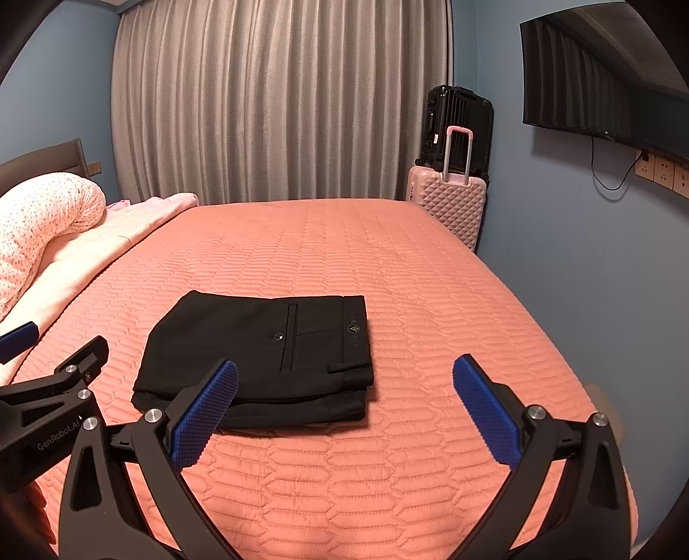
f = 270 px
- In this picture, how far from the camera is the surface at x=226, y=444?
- In this image, the depth of the surface at x=226, y=444 is roughly 23.4 centimetres.
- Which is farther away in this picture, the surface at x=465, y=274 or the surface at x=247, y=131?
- Checking the surface at x=465, y=274 against the surface at x=247, y=131, the farther from the camera turns out to be the surface at x=247, y=131.
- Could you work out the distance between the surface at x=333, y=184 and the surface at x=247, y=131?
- The straight-line distance between the surface at x=333, y=184 and the surface at x=247, y=131 is 62.7 centimetres.
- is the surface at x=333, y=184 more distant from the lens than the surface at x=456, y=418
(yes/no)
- yes
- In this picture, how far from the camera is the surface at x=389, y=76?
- The estimated depth of the surface at x=389, y=76 from the camera is 123.1 centimetres.
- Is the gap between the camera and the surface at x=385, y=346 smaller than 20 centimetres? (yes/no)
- no
